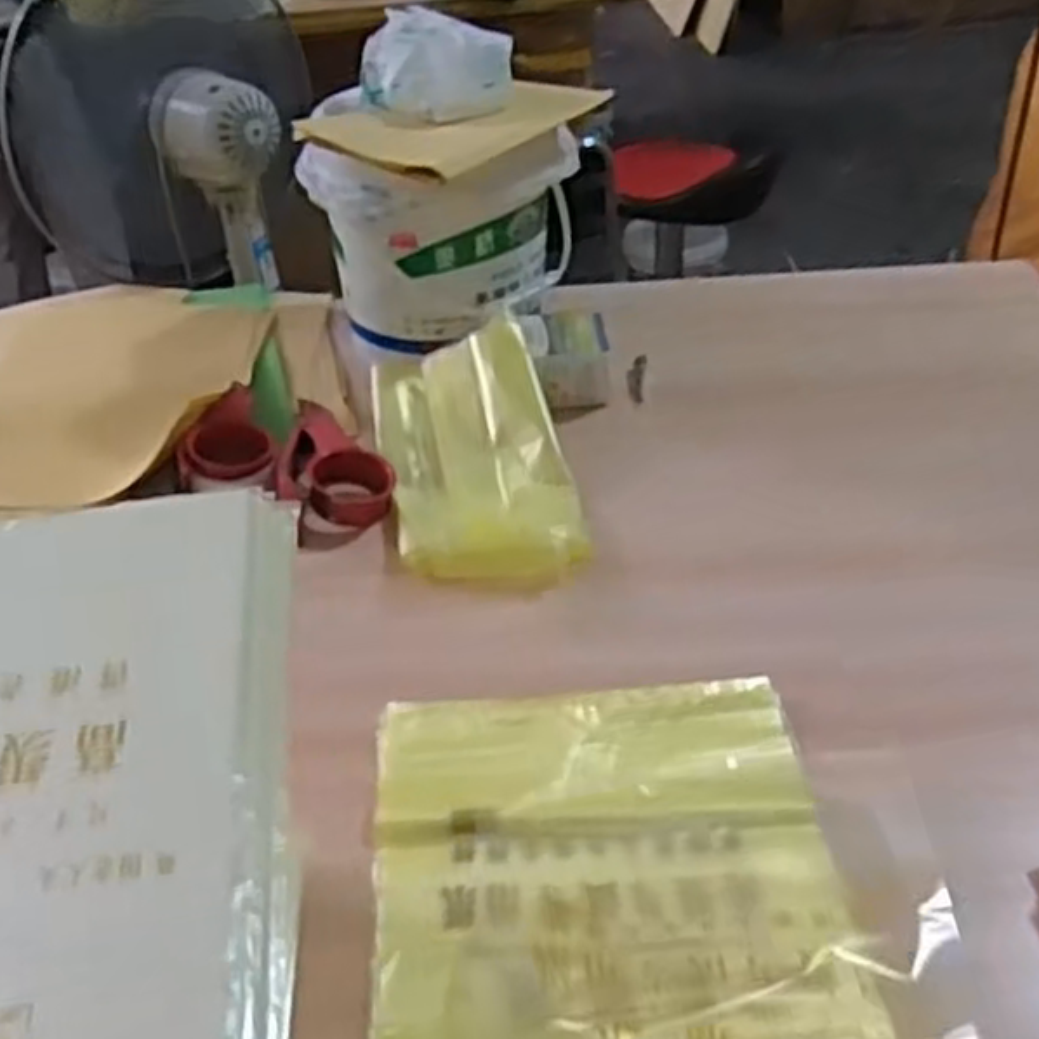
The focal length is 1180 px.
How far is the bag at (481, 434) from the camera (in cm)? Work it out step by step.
Edge pixels: (435, 351), (518, 586)
True span ≈ 23.4 cm
Span in pixels = sqrt((518 - 435)^2 + (586 - 351)^2) = 249 px
Depth = focal length * true span / span in pixels = 1180 * 23.4 / 249 = 110.9 cm
